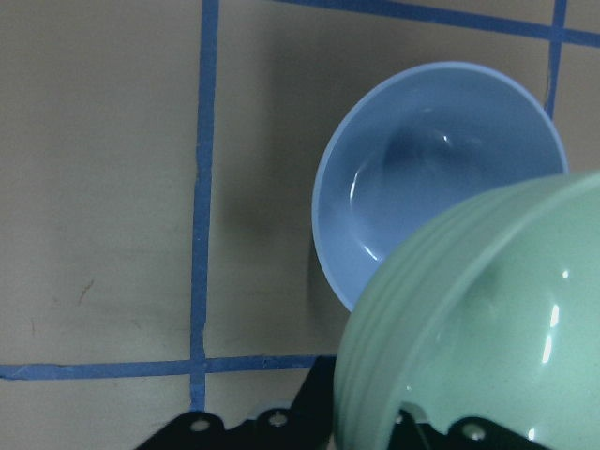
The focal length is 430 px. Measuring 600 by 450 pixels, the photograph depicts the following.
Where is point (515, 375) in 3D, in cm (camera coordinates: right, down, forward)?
(8.3, 5.8, 16.9)

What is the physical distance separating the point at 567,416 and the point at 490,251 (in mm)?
108

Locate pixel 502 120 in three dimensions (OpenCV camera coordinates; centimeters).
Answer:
(11.6, -6.1, 25.1)

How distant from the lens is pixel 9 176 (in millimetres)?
256

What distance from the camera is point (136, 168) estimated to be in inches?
10.57

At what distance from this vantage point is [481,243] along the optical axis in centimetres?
10.7

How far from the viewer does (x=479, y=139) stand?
0.887 ft

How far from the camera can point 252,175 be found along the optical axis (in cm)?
28.2

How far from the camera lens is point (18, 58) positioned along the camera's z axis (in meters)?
0.25

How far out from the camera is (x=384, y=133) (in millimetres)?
275

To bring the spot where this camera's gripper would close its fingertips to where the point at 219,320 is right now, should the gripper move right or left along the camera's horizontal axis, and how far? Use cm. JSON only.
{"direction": "left", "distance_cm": 6.8}

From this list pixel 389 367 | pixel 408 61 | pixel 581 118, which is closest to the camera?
pixel 389 367

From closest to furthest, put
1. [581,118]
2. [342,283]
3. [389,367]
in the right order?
[389,367] → [342,283] → [581,118]

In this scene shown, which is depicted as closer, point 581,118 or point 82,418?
point 82,418

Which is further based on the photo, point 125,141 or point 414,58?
point 414,58

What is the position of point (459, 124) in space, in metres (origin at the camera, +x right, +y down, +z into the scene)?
(0.097, -0.063, 0.269)

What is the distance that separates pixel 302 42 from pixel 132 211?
0.15 metres

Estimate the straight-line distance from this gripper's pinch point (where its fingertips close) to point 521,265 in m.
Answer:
0.08

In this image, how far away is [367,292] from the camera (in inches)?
5.22

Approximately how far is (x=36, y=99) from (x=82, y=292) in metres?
0.12

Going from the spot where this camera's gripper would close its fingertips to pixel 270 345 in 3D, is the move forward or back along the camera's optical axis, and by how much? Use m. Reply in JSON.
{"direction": "forward", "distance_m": 0.142}

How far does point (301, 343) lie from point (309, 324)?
0.048 feet

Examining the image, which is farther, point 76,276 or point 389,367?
point 76,276

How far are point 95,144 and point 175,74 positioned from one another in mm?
65

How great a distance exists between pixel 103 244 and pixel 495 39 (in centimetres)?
29.5

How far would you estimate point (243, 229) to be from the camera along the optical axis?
287 mm

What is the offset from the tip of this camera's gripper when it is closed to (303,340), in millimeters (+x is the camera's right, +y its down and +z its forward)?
(-12, 23, 146)
